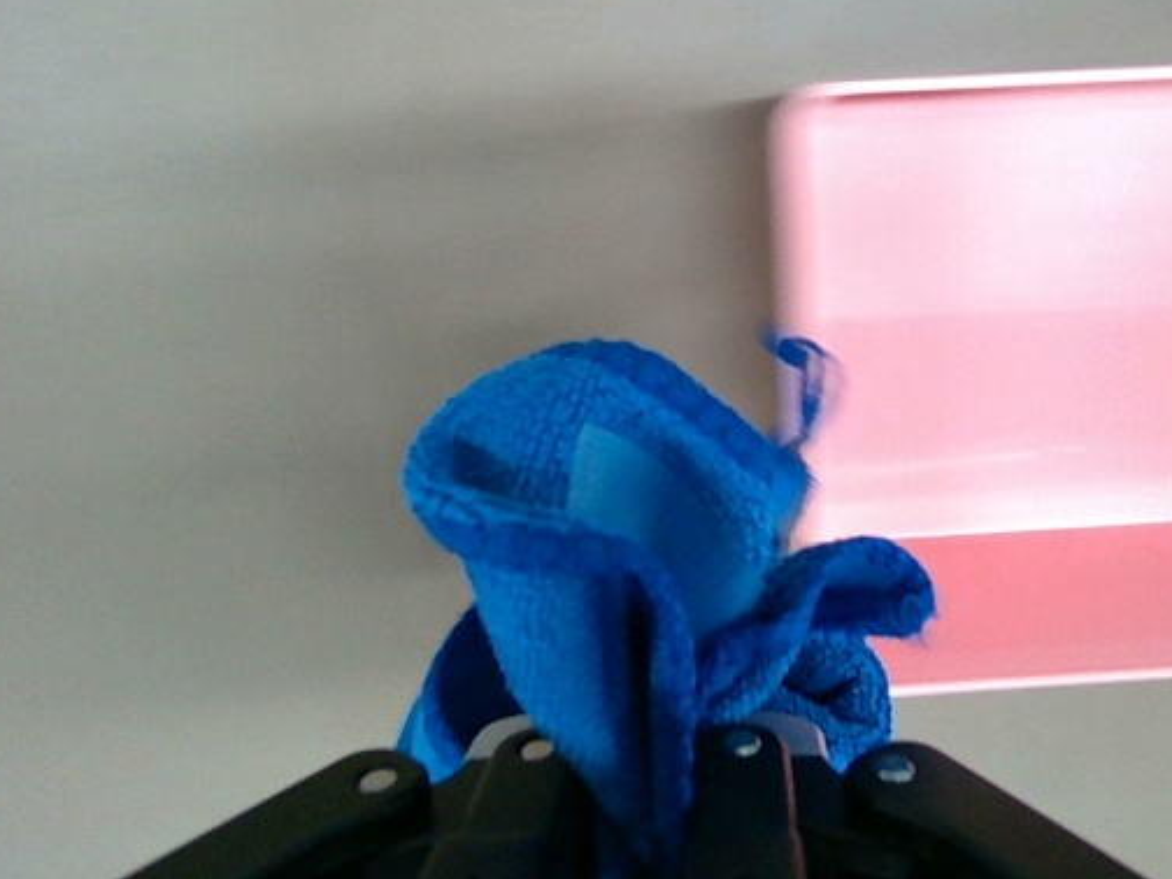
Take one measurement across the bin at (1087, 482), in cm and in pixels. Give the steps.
True span: about 24.7 cm
Edges: (1110, 74), (1142, 678)
Span in pixels = sqrt((1142 - 1110)^2 + (678 - 74)^2) = 605 px
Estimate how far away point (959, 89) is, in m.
0.366
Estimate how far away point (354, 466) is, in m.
0.427
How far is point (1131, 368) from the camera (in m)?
0.415
